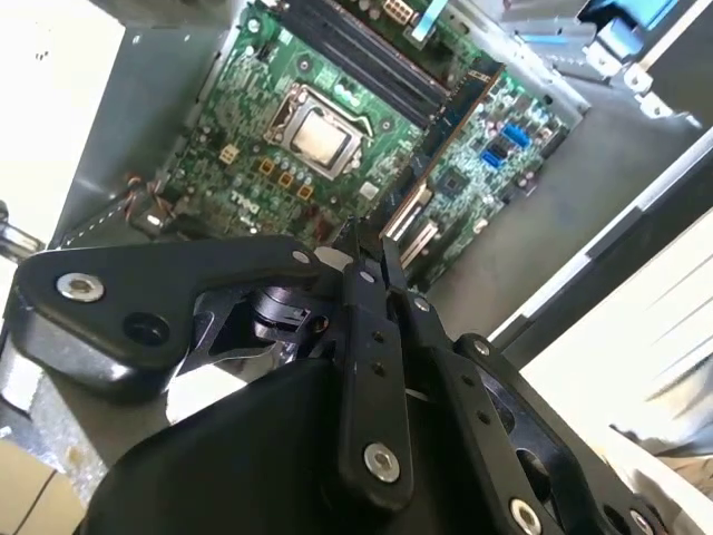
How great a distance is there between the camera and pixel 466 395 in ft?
0.282

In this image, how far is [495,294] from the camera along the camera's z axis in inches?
12.53

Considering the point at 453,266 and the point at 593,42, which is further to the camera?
the point at 453,266

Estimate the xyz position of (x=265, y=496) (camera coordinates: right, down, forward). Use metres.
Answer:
(-0.012, 0.031, 0.058)

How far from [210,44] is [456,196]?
0.719ft

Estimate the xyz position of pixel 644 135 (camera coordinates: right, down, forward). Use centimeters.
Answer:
(17.7, -8.0, 26.7)

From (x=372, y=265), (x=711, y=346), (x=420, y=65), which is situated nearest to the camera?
(x=372, y=265)

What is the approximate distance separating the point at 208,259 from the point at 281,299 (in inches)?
0.86

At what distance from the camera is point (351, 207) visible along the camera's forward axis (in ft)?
1.246

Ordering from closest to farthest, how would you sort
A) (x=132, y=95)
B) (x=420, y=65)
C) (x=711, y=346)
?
(x=132, y=95) < (x=420, y=65) < (x=711, y=346)

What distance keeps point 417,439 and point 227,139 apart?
32.9cm

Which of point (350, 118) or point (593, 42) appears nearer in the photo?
point (593, 42)

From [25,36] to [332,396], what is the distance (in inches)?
8.84

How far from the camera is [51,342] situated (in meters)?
0.063

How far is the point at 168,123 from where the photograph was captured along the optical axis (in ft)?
1.059

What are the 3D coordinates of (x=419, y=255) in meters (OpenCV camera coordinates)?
(0.056, -0.010, 0.390)

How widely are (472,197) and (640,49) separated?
19.1 cm

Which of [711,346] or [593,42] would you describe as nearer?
[593,42]

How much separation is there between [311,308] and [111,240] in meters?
0.249

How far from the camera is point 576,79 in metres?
0.285

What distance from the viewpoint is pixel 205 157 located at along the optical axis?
36.5 cm

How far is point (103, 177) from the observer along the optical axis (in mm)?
264

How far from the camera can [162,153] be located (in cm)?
35.2
